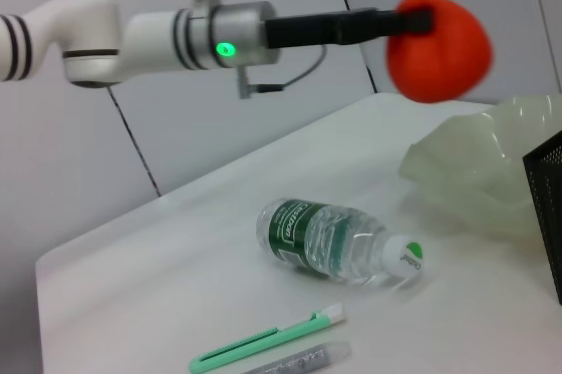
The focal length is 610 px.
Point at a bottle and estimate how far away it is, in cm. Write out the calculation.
Position in the image: (334, 241)
Edge pixels: (334, 277), (345, 207)
Apparent span = √((345 − 334)² + (277 − 207)²) = 71 px
Actual span ≈ 5.9 cm
Depth = focal length × actual span / apparent span = 610 × 5.9 / 71 = 50.7 cm
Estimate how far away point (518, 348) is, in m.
0.384
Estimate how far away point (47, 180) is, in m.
0.877
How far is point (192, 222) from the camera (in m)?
0.783
